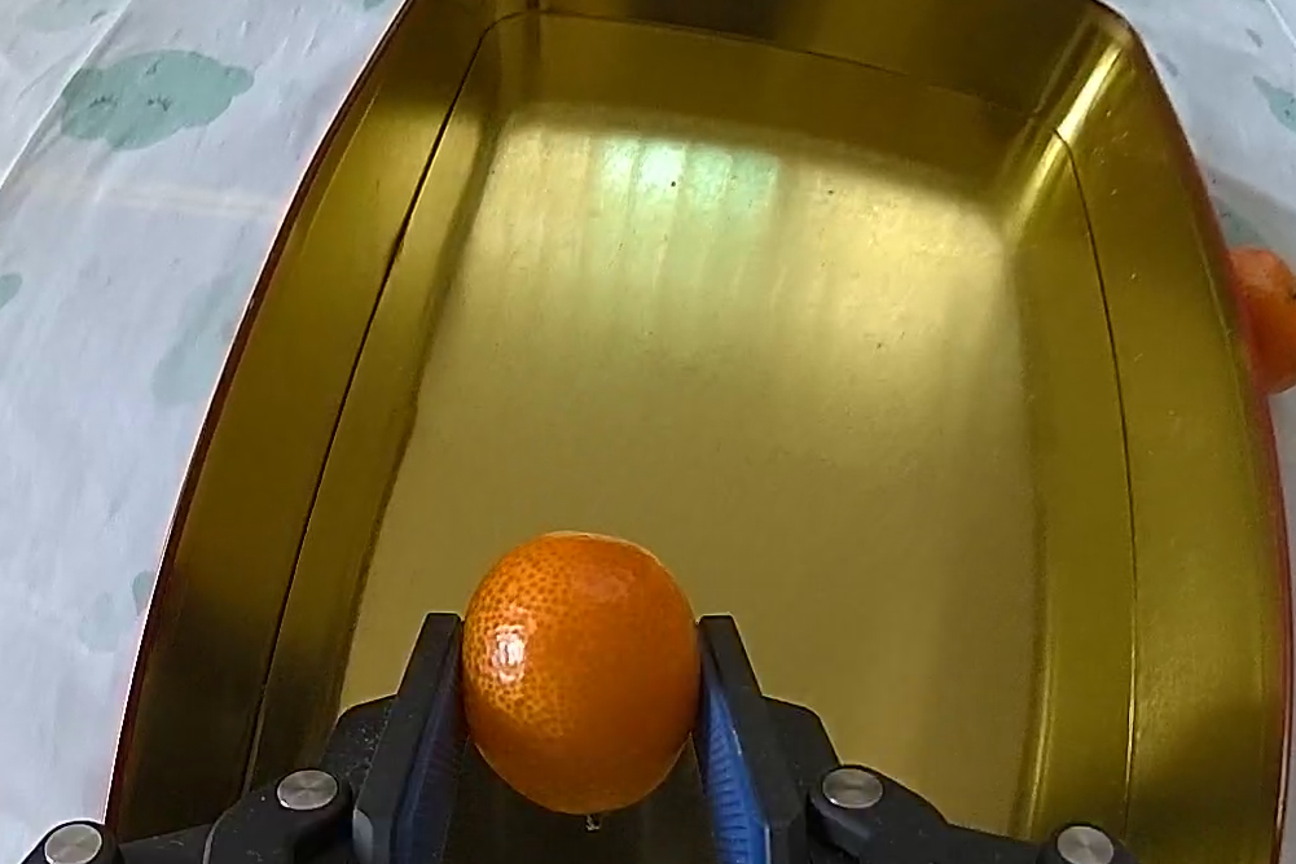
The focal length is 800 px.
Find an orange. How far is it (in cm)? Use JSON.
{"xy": [583, 662], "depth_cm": 10.2}
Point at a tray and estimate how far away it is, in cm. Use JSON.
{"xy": [783, 246], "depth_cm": 17.7}
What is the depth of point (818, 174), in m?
0.186
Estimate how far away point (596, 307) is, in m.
0.169
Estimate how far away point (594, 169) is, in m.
0.185
